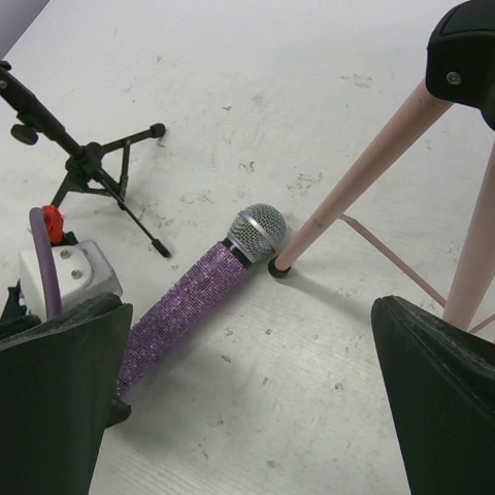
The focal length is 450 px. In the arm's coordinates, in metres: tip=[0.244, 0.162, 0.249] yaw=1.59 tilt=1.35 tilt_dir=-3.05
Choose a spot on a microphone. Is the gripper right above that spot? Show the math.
Microphone: at (250, 244)
Going straight down, the gripper lands at: (340, 401)
Gap right in the picture ~ -0.065 m
Gap up in the picture ~ 0.130 m
Picture right, in the arm's axes = (cos(yaw), sin(yaw)) = (cos(1.59), sin(1.59)) = (-0.019, 1.000)
Picture up, in the arm's axes = (-sin(yaw), cos(yaw)) = (-1.000, -0.019)
Move = gap right * picture right + gap up * picture up = -0.065 * (-0.019, 1.000) + 0.130 * (-1.000, -0.019) = (-0.129, -0.067) m
Target = tip + move = (0.244, 0.162) + (-0.129, -0.067) = (0.115, 0.095) m
Length of the move = sqrt((-0.129)**2 + (-0.067)**2) = 0.145 m
Lined up (within 0.02 m)? 0.145 >= 0.02, so no
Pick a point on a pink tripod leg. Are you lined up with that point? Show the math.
Pink tripod leg: at (423, 108)
Going straight down, the gripper lands at: (340, 401)
Gap right in the picture ~ 0.064 m
Gap up in the picture ~ 0.058 m
Picture right, in the arm's axes = (cos(yaw), sin(yaw)) = (cos(1.59), sin(1.59)) = (-0.019, 1.000)
Picture up, in the arm's axes = (-sin(yaw), cos(yaw)) = (-1.000, -0.019)
Move = gap right * picture right + gap up * picture up = 0.064 * (-0.019, 1.000) + 0.058 * (-1.000, -0.019) = (-0.059, 0.063) m
Target = tip + move = (0.244, 0.162) + (-0.059, 0.063) = (0.185, 0.225) m
Length of the move = sqrt((-0.059)**2 + 0.063**2) = 0.086 m
Lined up (within 0.02 m)? 0.086 >= 0.02, so no
